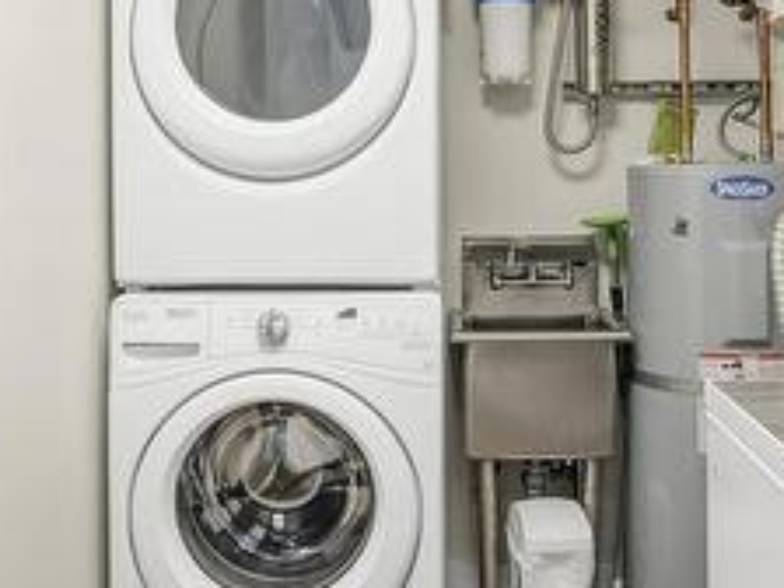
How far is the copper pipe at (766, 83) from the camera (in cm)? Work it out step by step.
Edge pixels: (762, 7), (766, 159)
True size ≈ 38.3 cm
Apparent size = √((766 - 762)² + (159 - 7)²) = 152 px
Focal length ≈ 1170 px
Depth = focal length · true size / apparent size = 1170 · 38.3 / 152 = 294.8 cm
